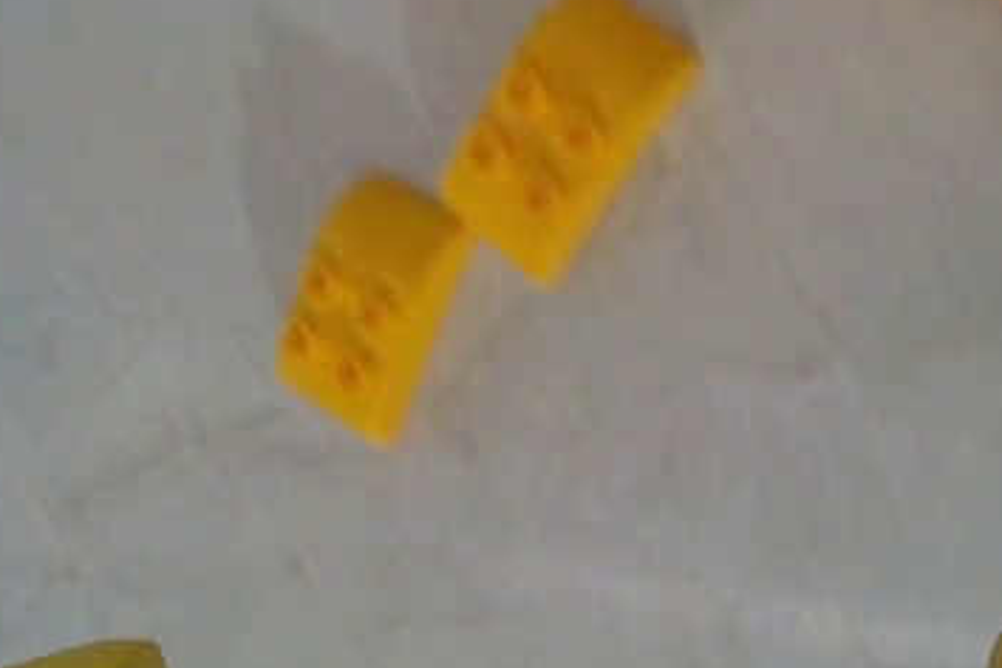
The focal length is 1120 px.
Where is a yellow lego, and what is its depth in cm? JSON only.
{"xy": [598, 75], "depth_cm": 23.2}
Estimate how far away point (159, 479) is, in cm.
32.9
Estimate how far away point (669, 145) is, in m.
0.246
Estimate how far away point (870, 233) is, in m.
0.231
